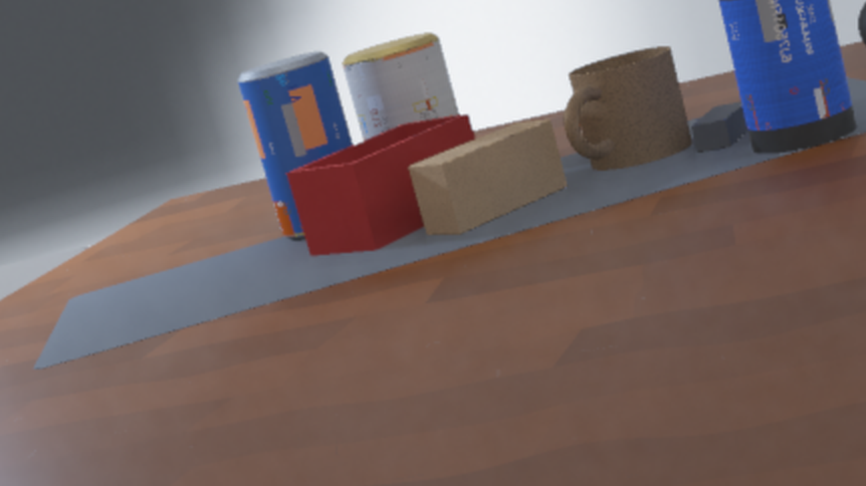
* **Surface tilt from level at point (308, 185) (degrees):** 90
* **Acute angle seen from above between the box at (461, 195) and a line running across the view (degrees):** 41
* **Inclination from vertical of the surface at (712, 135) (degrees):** 0
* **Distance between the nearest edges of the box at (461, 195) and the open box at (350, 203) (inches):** 0.9
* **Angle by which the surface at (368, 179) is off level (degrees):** 89
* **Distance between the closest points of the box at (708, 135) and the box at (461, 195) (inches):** 3.4
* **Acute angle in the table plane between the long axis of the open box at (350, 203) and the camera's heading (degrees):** 43
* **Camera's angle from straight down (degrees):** 79
